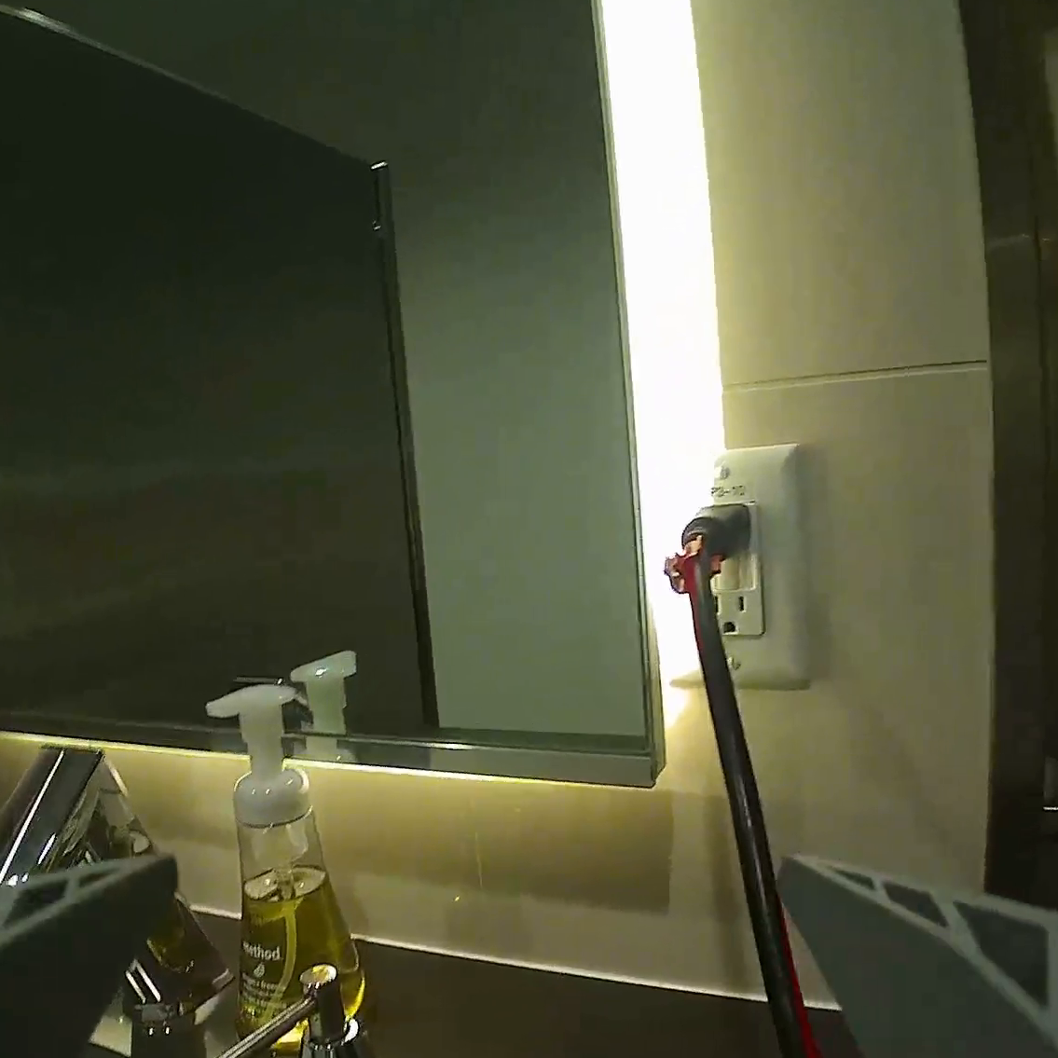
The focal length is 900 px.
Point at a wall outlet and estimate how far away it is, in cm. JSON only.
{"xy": [761, 591], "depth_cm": 44.7}
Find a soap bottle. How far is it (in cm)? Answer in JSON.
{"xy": [296, 931], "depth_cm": 49.9}
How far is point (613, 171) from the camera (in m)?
0.39
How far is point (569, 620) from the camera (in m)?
0.44
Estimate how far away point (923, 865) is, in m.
0.44
